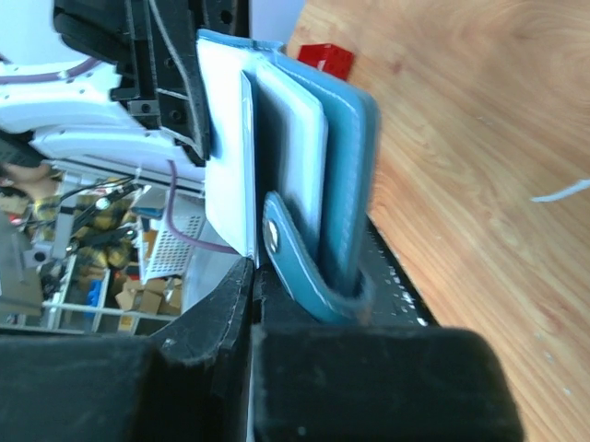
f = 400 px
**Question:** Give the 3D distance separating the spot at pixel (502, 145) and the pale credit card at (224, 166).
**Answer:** 18.3 centimetres

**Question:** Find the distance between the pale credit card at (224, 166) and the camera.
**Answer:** 18.1 centimetres

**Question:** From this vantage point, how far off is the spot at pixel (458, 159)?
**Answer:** 28.6 centimetres

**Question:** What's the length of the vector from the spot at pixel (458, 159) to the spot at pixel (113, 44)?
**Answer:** 26.6 centimetres

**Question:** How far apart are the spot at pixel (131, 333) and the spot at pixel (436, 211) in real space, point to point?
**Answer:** 453.2 centimetres

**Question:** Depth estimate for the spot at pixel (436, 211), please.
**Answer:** 29.5 centimetres

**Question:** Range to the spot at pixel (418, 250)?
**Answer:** 30.3 centimetres

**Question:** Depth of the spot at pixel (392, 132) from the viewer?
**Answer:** 36.3 centimetres

